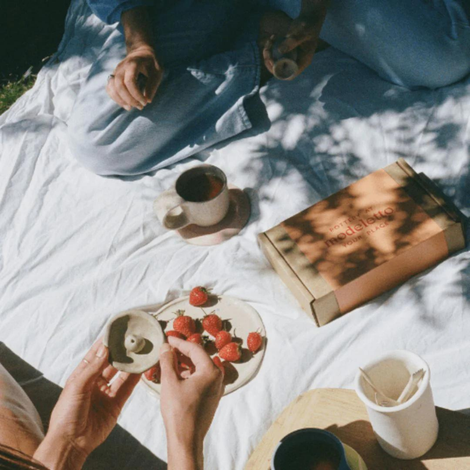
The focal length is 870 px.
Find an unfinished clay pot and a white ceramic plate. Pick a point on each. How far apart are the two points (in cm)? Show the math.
Unfinished clay pot: at (133, 341), depth ≈ 122.7 cm
White ceramic plate: at (237, 324), depth ≈ 138.9 cm
Gap across the image ≈ 14.8 cm
Depth gap = 138.9 - 122.7 = 16.2 cm
Straight-line distance = √(gap across the image² + depth gap²) = √(14.8² + 16.2²) = 21.9 cm
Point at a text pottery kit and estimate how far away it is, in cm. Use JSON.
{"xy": [363, 240], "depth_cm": 134.9}
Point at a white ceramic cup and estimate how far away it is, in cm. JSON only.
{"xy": [404, 416], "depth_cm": 100.6}
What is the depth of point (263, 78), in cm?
174.5
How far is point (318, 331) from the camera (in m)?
1.35
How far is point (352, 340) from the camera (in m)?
1.34
